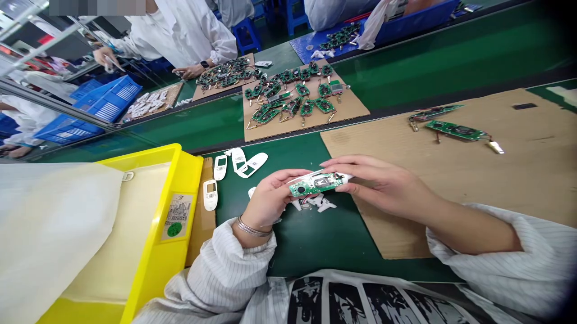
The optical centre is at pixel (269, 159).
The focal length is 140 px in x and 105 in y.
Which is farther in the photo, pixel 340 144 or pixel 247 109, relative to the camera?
pixel 247 109

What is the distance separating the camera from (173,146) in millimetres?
333

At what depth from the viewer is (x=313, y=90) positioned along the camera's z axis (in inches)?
16.31

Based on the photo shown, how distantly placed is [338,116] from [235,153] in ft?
0.94

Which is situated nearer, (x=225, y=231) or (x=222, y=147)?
(x=225, y=231)

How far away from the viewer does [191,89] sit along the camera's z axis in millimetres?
887

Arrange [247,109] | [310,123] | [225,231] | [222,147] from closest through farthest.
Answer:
[225,231]
[310,123]
[222,147]
[247,109]

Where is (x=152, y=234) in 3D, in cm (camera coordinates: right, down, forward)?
(-19.1, 16.3, 22.9)

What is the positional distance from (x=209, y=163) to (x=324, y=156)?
12.14 inches

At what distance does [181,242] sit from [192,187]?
145mm

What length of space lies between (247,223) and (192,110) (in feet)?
3.41

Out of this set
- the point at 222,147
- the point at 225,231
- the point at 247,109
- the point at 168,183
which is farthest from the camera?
the point at 247,109

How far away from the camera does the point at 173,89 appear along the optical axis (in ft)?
2.65

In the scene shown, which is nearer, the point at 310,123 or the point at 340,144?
the point at 340,144

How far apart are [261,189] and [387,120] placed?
0.34m

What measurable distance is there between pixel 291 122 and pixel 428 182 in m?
0.31

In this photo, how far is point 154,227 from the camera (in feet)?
0.77

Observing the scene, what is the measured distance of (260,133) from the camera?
0.39 m

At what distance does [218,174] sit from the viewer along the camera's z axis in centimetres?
37.1

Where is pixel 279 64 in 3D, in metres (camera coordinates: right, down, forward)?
(0.042, -0.523, 0.576)

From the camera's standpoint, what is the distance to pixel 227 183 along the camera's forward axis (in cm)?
35.3

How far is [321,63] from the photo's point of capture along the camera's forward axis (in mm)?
461

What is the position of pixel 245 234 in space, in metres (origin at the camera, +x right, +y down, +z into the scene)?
(-0.035, 0.145, 0.204)
